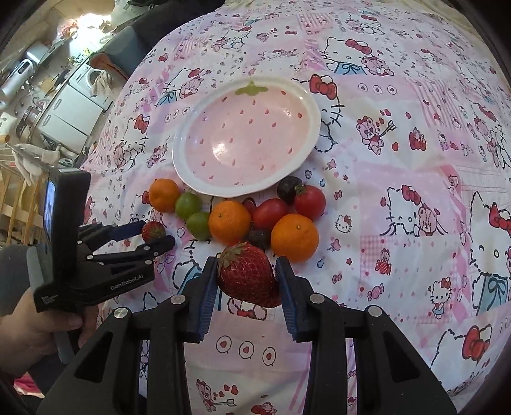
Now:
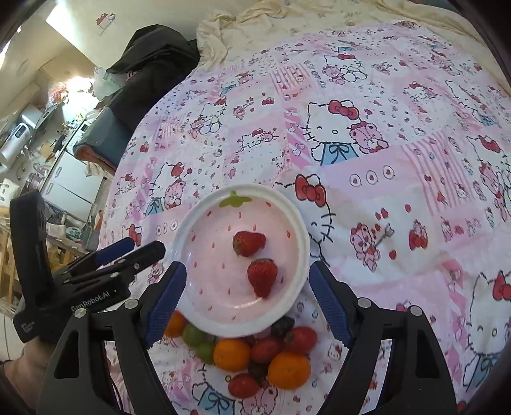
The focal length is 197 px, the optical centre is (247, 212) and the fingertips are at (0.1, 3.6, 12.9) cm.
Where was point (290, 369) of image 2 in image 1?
[299, 226]
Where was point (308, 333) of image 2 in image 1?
[317, 193]
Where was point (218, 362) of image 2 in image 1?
[214, 226]
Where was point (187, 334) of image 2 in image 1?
[181, 204]
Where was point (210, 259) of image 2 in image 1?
[218, 136]
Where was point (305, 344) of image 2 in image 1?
[313, 205]
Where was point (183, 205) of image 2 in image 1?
[198, 93]
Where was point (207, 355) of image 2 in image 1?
[200, 223]
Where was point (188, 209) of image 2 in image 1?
[204, 95]
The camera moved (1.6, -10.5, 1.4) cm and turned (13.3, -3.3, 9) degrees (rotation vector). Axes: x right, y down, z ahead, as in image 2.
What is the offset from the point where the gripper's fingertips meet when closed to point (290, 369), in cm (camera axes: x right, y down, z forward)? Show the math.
Same point in image 1: (299, 226)
Lens distortion: too large to triangulate
Depth ~ 13.6 cm
Right of the camera ~ 4.0 cm
Down from the camera ~ 14.6 cm
Offset = (right, down, depth) - fingertips = (4.0, 14.6, 13.6) - (0.1, 3.6, 12.9) = (3.9, 11.0, 0.7) cm
Would closing now pinch that exact spot? no
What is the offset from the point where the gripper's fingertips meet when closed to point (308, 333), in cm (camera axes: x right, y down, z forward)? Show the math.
Same point in image 1: (317, 193)
Lens distortion: too large to triangulate
Depth ~ 15.6 cm
Right of the camera ~ 5.9 cm
Down from the camera ~ 11.6 cm
Offset = (right, down, depth) - fingertips = (5.9, 11.6, 15.6) - (0.1, 3.6, 12.9) = (5.8, 8.0, 2.7) cm
Would closing now pinch that exact spot? no
